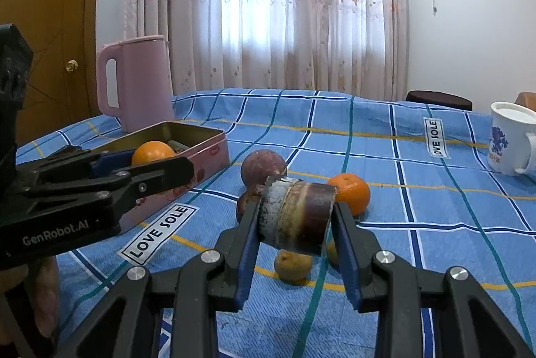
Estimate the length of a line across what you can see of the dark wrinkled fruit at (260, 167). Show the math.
Physical size ≈ 4.9 cm
Edges: (241, 175), (283, 158)
Size in pixels = √((283 - 241)² + (175 - 158)²) = 45 px
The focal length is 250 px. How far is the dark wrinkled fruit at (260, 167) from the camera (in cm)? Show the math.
Distance = focal length · physical size / size in pixels = 250 · 4.9 / 45 = 27.2 cm
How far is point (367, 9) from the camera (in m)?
1.863
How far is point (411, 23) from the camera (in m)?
2.208
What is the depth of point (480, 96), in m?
1.901
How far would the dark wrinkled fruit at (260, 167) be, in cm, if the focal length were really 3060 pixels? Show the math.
Distance = focal length · physical size / size in pixels = 3060 · 4.9 / 45 = 333.2 cm
